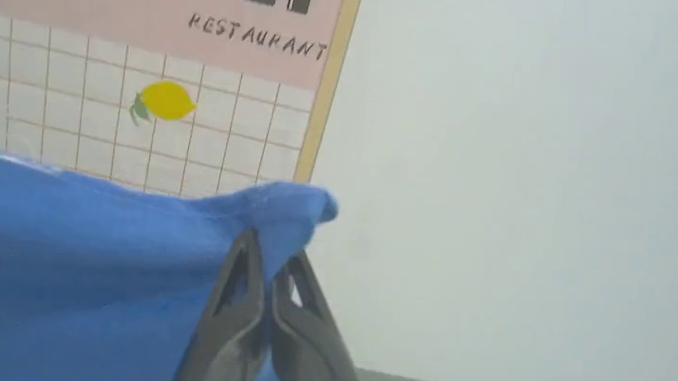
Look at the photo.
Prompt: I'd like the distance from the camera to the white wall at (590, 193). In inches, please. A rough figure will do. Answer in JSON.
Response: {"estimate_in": 34}

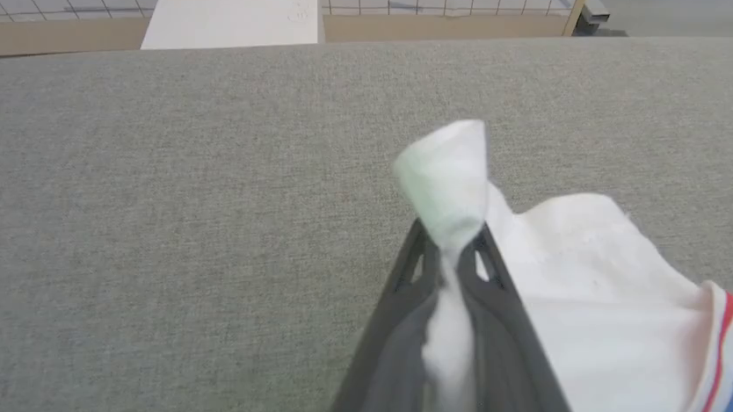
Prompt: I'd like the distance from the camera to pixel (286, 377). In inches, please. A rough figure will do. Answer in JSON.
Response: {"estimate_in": 5}

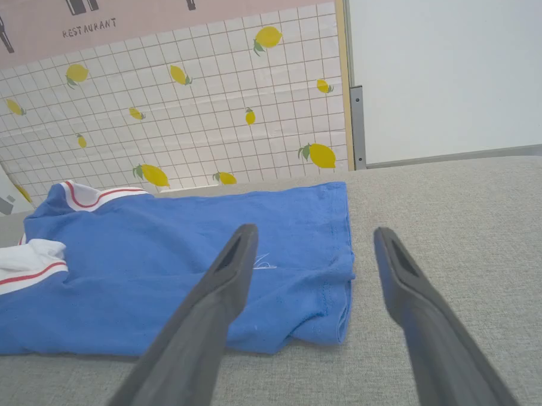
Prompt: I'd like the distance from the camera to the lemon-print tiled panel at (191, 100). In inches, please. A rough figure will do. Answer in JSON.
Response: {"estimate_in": 37}

